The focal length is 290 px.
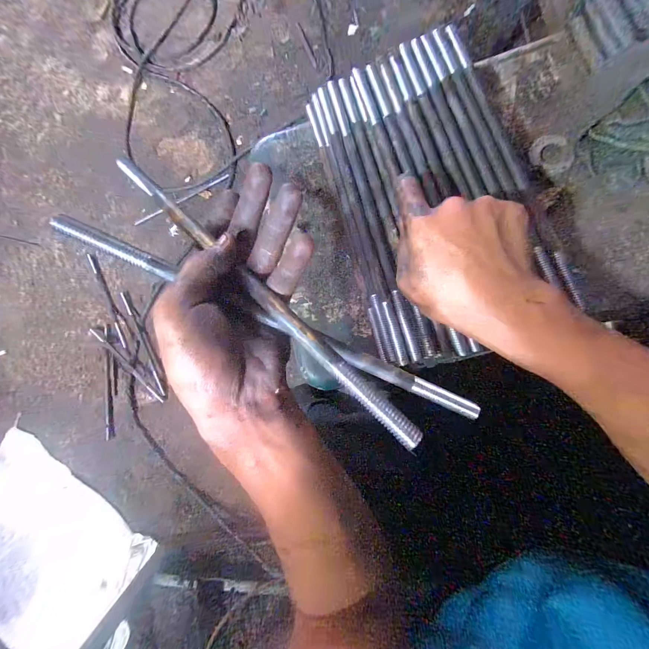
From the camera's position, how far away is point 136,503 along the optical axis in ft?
2.380

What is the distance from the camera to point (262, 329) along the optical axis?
186 millimetres

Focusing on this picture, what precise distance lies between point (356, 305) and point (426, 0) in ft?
3.313

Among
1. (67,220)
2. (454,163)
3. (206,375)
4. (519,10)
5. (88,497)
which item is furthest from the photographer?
(88,497)

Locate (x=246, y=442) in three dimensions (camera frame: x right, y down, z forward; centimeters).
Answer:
(-4.8, 7.3, 18.0)

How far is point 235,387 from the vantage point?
0.167m

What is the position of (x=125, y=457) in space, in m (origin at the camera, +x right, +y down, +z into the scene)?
(-0.520, 0.346, 0.752)

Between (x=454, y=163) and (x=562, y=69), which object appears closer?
(x=454, y=163)

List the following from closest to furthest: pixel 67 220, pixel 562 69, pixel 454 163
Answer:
pixel 67 220
pixel 454 163
pixel 562 69

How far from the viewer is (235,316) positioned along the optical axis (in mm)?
175

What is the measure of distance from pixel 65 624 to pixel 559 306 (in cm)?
147.0

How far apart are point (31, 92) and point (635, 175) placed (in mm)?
1581

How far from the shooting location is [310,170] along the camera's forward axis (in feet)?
1.106

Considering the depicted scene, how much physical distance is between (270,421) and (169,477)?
74.1cm

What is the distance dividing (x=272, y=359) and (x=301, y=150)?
0.279m

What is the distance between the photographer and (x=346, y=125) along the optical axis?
304 millimetres

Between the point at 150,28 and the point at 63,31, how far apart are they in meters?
0.358

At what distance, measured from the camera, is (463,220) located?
197mm

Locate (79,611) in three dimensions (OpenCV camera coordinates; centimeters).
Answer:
(-75.6, 88.8, 89.1)

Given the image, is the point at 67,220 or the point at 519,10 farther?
the point at 519,10

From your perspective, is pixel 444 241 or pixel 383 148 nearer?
pixel 444 241

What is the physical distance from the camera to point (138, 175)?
0.230 meters

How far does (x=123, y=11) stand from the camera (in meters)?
0.921
